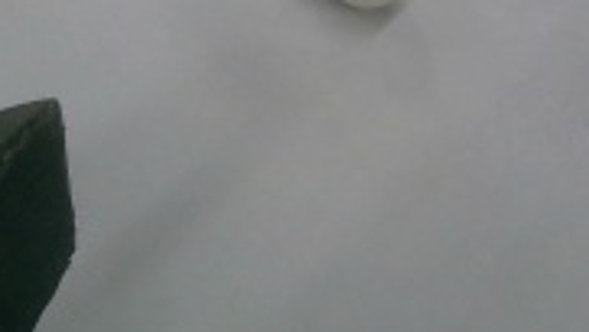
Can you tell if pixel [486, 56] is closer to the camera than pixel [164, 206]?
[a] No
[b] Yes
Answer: [a] No
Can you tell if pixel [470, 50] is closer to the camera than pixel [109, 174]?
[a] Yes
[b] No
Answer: [b] No
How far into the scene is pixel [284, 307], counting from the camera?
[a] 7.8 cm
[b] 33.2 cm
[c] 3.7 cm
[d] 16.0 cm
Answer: [d] 16.0 cm
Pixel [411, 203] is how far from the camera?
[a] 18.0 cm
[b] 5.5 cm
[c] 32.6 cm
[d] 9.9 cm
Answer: [a] 18.0 cm
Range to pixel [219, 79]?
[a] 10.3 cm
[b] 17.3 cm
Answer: [b] 17.3 cm
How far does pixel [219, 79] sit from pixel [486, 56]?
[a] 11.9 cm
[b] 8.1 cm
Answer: [b] 8.1 cm
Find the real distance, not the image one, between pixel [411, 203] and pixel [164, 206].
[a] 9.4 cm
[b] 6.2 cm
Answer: [b] 6.2 cm
